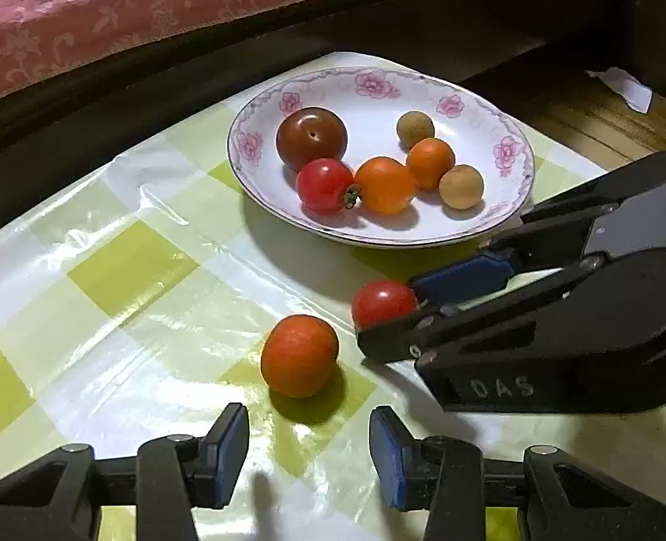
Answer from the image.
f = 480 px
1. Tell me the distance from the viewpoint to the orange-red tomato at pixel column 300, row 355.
18.2 centimetres
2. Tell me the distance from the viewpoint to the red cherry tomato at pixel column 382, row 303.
20.7 centimetres
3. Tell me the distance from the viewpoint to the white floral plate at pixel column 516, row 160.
27.2 centimetres
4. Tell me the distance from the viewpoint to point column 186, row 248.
25.4 centimetres
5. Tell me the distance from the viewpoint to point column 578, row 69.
115.1 centimetres
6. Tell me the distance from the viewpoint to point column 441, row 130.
32.0 centimetres
